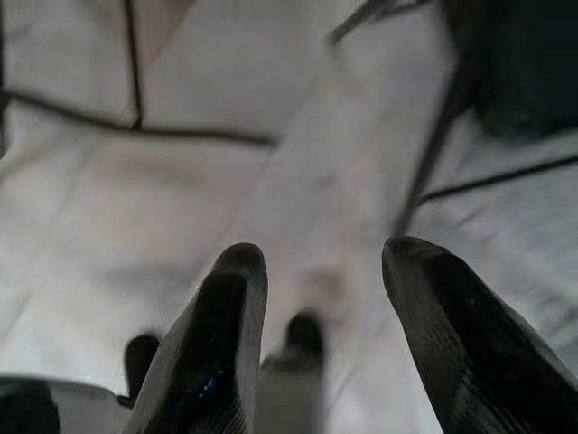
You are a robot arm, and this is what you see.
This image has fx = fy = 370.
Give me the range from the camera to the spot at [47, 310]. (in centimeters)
69.1 cm

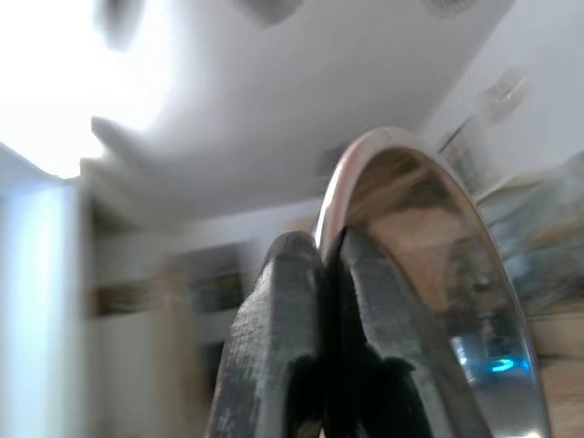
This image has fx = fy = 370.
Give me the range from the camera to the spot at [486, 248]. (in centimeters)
18.3 cm

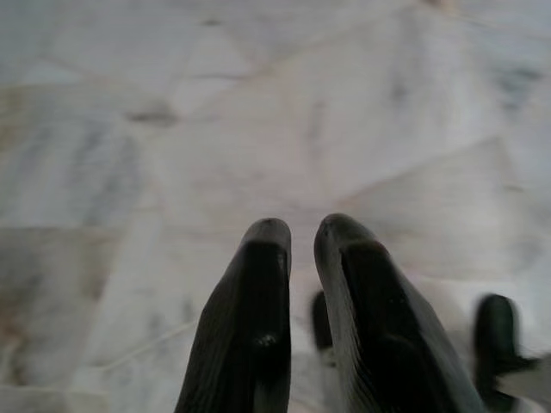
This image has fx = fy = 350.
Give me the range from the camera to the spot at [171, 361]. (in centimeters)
72.5 cm

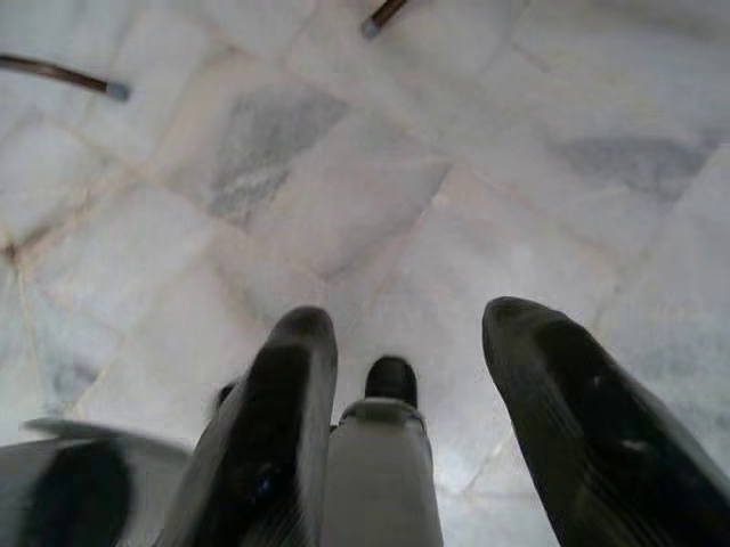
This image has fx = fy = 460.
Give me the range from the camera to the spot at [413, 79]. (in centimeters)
68.7 cm

